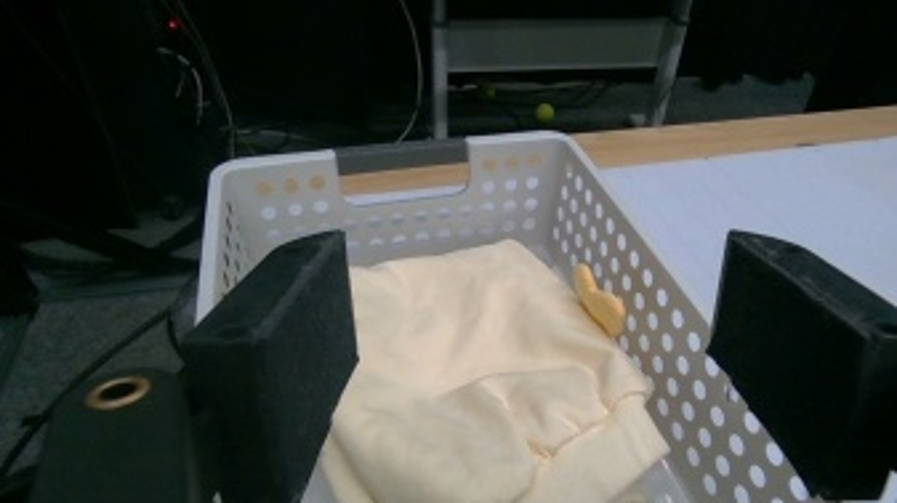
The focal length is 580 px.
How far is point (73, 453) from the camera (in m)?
0.061
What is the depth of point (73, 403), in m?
0.068
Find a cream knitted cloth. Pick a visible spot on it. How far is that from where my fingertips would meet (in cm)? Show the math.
Where the fingertips would meet: pixel (531, 284), depth ~ 10.8 cm
Cream knitted cloth: pixel (491, 448), depth ~ 22.3 cm
Forward = object depth - fingertip depth = 22.3 - 10.8 = 11.5 cm
Right of the fingertips ~ -1.1 cm
Down from the fingertips ~ 5.8 cm
Straight-line distance = sqrt(forward**2 + right**2 + down**2) = sqrt(11.5**2 + (-1.1)**2 + 5.8**2) = 12.9 cm
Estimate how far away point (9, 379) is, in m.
1.097
